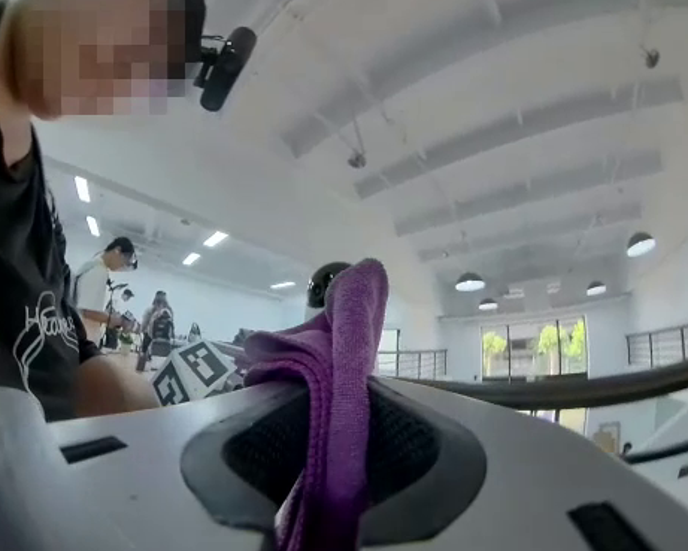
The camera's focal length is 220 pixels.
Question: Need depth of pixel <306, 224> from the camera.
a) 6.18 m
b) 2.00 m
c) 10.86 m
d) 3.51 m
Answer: d

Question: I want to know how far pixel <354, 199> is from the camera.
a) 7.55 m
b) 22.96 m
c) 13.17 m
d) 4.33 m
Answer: d

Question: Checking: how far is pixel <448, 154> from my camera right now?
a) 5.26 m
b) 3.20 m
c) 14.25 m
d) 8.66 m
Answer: b

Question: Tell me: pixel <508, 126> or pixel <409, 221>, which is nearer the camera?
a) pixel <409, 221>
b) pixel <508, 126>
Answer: b

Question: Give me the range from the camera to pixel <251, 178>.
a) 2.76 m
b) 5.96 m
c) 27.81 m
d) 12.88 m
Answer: a

